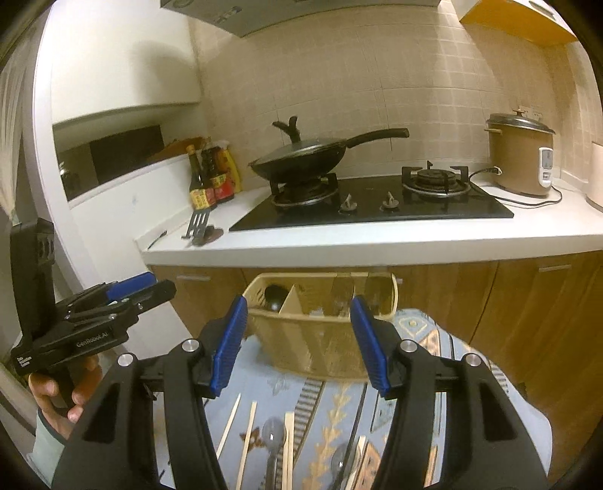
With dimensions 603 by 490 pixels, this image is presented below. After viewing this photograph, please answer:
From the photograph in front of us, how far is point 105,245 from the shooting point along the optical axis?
51.2 centimetres

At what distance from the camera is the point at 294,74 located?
2.502 ft

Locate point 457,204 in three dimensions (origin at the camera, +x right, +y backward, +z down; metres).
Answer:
(0.381, -0.460, -0.099)

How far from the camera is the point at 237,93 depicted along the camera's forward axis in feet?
2.811

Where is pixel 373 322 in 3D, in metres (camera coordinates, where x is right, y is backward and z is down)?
(0.033, -0.095, 0.034)

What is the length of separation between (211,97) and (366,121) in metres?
0.729

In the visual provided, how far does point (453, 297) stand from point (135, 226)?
3.023ft

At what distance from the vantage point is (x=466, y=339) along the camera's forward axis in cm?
46.9

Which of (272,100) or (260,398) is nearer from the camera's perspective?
(260,398)

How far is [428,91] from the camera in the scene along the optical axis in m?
0.648

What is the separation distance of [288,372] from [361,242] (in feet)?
0.838

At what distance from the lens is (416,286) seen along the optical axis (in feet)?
1.415

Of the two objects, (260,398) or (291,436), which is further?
(260,398)

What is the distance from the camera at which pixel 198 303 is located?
684 mm

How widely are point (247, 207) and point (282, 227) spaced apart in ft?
0.961

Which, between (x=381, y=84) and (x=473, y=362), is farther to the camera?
(x=381, y=84)

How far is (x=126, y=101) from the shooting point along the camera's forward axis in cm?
51.4

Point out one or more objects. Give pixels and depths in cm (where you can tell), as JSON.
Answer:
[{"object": "metal spoon", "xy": [372, 292], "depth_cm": 26.5}, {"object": "yellow divided utensil basket", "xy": [323, 350], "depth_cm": 25.9}, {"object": "rice cooker", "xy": [521, 154]}, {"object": "black ladle", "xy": [274, 296], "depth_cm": 31.4}, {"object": "slotted spatula", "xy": [199, 224], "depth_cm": 55.0}, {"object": "lidded wok", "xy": [301, 158], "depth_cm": 56.0}]
